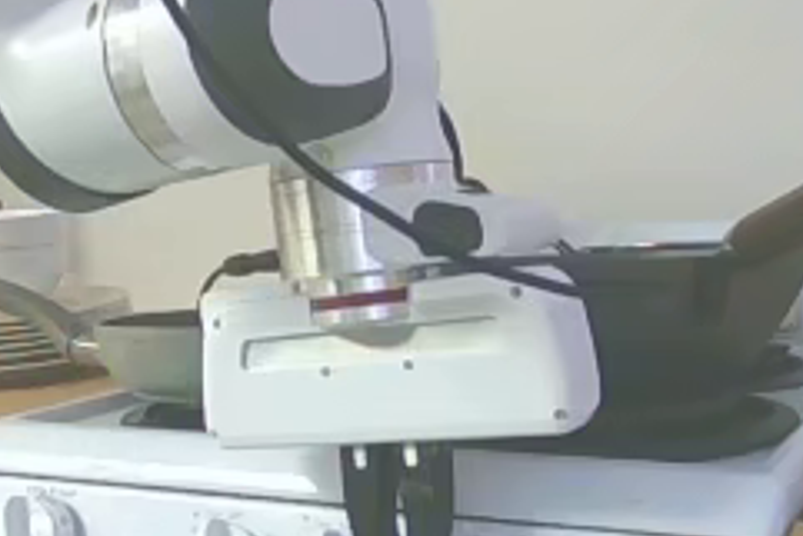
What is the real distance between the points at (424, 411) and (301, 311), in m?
0.078
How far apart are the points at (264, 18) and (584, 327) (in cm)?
19.6
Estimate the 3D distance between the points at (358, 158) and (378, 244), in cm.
3.9
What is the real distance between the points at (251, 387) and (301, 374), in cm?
3.1
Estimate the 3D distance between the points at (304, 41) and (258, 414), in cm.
20.4
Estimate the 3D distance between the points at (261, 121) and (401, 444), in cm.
17.7
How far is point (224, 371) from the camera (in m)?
0.651
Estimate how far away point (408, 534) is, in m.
0.613
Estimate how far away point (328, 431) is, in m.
0.622
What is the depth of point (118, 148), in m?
0.539
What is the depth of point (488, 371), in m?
0.575
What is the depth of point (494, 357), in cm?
57.3
